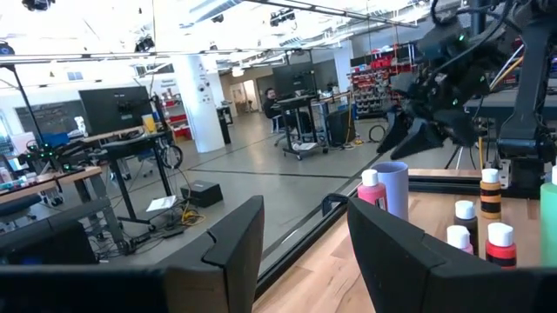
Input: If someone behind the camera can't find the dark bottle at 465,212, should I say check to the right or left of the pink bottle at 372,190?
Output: right
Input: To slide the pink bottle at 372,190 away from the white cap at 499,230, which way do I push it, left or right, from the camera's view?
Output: left
